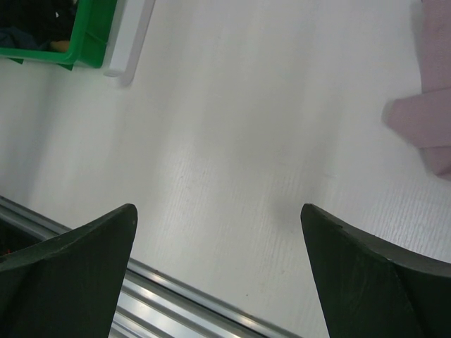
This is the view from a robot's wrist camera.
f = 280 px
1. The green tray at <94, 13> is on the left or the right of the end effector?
left
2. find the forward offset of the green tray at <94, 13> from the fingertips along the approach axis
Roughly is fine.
0.33 m
